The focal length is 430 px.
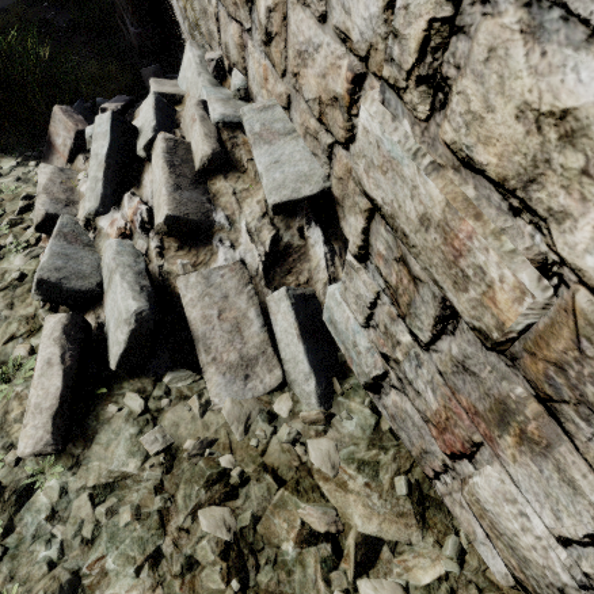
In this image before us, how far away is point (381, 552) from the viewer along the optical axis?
5.43ft

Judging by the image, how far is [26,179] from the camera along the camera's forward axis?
11.8 ft

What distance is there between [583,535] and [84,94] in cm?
544

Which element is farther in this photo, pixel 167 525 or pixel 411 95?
pixel 167 525

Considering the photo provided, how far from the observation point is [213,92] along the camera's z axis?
307 centimetres

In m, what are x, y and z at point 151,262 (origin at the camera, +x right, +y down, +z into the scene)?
(-0.85, -0.20, 2.47)

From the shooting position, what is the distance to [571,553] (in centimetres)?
116

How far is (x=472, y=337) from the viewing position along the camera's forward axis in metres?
1.19

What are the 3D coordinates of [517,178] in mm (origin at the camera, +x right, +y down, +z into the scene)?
(426, -230, 868)

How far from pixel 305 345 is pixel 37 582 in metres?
1.42

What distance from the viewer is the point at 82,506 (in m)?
1.74

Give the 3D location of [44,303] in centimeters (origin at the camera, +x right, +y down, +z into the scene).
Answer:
(-151, 4, 252)

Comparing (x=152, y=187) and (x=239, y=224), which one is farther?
(x=152, y=187)

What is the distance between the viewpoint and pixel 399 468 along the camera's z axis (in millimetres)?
1883

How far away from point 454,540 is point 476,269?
1.19m

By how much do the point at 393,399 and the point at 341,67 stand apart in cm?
144

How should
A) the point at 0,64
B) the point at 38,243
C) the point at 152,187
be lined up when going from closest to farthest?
the point at 152,187, the point at 38,243, the point at 0,64

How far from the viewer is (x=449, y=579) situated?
63.1 inches

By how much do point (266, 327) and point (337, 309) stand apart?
1.39 feet

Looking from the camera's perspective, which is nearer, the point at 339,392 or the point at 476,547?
the point at 476,547

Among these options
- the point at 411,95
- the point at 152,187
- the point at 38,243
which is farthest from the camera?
the point at 38,243

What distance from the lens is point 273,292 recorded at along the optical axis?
2.34 m

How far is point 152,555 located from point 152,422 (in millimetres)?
570
